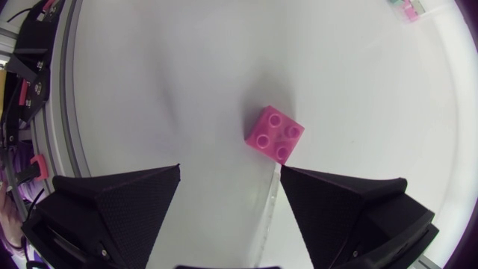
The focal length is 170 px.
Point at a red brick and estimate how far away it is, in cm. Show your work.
Pixel: (275, 134)
Edges: (255, 123), (294, 146)
Span in pixels = sqrt((294 - 255)**2 + (146 - 123)**2) = 45 px
Physical span ~ 3.2 cm
Distance from the camera = focal length * physical span / span in pixels = 170 * 3.2 / 45 = 12.1 cm
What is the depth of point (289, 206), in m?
0.14
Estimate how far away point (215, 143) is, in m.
0.13
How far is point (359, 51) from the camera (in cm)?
13.2
